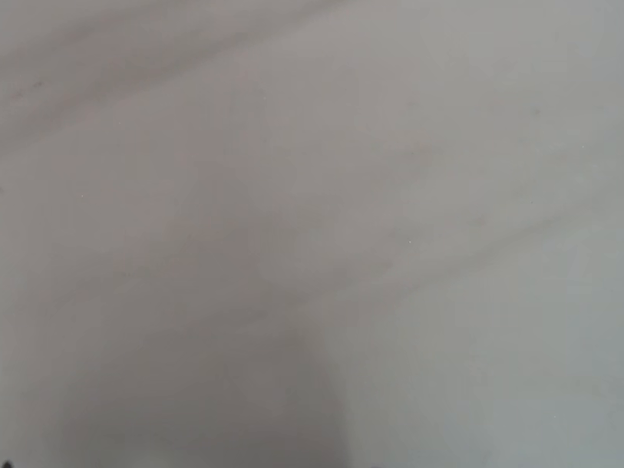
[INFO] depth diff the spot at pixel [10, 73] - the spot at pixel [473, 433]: -2.0 centimeters
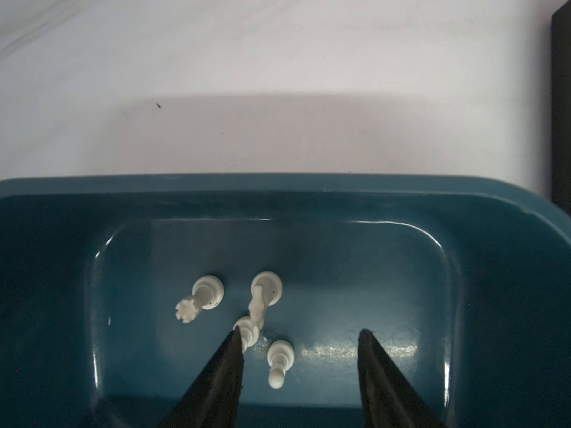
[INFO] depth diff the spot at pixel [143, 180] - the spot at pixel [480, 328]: -3.6 centimeters
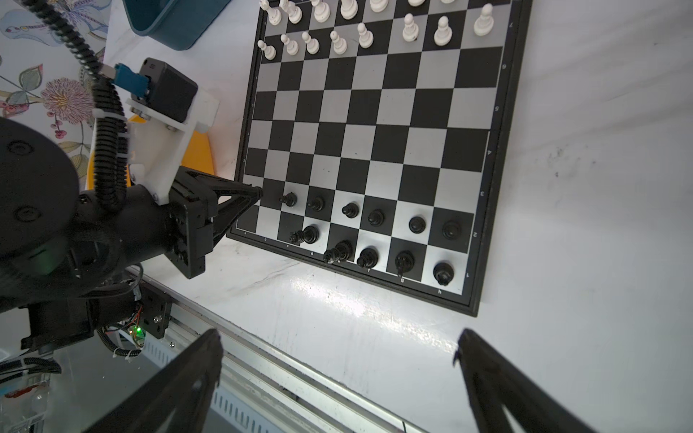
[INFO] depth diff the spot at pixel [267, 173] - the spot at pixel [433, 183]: 8.3 centimeters
